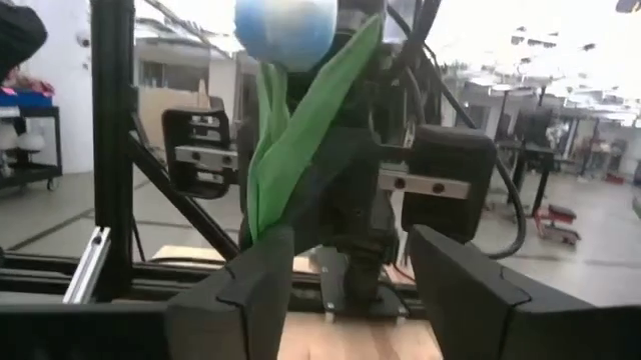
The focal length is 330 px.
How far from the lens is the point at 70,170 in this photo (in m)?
3.423

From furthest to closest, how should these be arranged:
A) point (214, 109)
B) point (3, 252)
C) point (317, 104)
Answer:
point (3, 252) > point (214, 109) > point (317, 104)

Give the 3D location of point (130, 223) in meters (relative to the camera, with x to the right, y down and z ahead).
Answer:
(-0.264, 0.058, 0.446)

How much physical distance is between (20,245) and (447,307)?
9.402 feet

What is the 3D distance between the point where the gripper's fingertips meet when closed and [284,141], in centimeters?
4.2

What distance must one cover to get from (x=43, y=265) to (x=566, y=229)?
4385 millimetres

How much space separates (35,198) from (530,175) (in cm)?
532.5

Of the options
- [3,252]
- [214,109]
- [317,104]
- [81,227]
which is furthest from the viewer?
[81,227]

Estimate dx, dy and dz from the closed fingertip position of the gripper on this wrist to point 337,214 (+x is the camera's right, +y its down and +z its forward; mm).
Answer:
(-2, -1, 60)

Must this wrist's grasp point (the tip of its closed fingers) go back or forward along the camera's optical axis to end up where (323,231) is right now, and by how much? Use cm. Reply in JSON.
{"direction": "forward", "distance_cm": 4.0}

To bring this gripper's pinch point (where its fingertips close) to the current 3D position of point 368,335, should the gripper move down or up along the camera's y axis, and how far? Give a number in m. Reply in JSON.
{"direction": "down", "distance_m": 0.195}

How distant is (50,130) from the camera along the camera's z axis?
3119 millimetres

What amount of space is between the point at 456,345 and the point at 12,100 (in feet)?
12.250

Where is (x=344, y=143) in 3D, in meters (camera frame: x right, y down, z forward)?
(0.011, -0.018, 0.154)

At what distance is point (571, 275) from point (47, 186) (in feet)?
15.993

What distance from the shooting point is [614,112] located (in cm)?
399.1

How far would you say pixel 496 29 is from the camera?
398.8 centimetres

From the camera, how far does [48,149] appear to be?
123.99 inches

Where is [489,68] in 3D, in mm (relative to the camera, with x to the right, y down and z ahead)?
(2136, -1440, 4103)

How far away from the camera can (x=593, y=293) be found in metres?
2.466

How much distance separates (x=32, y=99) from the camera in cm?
282.5

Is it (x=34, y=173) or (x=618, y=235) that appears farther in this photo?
(x=618, y=235)

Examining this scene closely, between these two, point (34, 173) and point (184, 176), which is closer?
point (184, 176)

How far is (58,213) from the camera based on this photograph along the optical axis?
8.663 ft

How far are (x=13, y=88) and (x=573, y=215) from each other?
5596 mm

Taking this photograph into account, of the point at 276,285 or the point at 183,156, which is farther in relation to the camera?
the point at 183,156

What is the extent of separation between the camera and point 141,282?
1.552 ft
